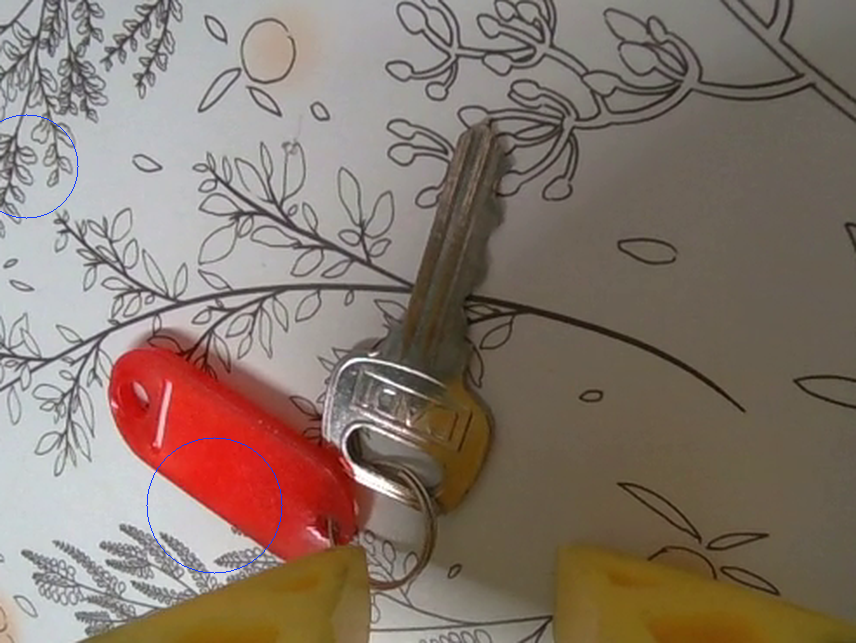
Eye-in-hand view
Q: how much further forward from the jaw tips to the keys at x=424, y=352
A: 12 mm
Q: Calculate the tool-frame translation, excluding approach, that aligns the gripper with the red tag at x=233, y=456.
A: left 36 mm, up 7 mm
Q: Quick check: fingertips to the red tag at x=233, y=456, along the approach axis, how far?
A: 18 mm
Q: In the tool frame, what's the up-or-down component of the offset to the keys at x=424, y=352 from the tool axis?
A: up 28 mm
